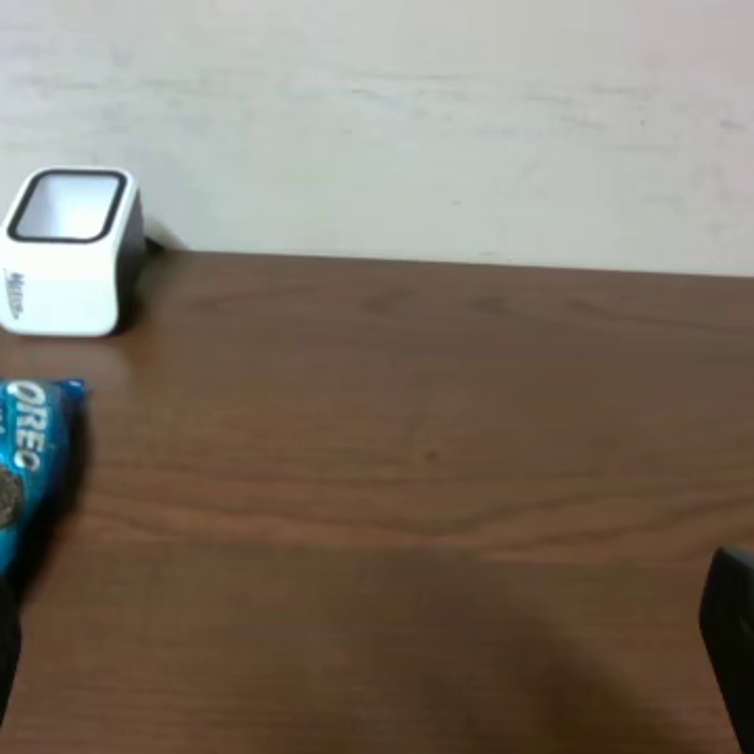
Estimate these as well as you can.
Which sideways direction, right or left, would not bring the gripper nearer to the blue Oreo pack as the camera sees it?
right
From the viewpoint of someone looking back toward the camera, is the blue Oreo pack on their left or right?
right
